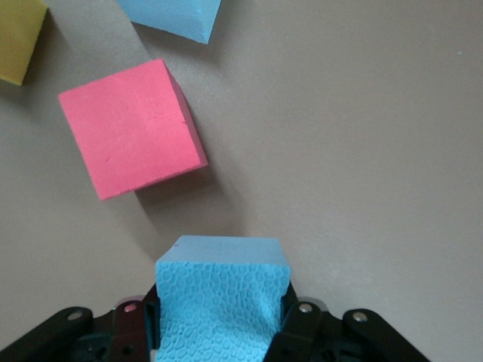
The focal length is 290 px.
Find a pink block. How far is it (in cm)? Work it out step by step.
Location: (130, 120)
Opposite edges: (113, 75), (152, 183)
Span in pixels = √((152 - 113)² + (183 - 75)²) = 115 px
Actual span ≈ 6.1 cm
Distance = focal length · actual span / span in pixels = 290 · 6.1 / 115 = 15.4 cm
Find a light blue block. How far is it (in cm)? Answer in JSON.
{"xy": [185, 18], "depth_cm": 18.2}
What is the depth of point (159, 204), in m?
0.219
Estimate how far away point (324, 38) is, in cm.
21.6
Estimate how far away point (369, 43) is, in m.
0.217
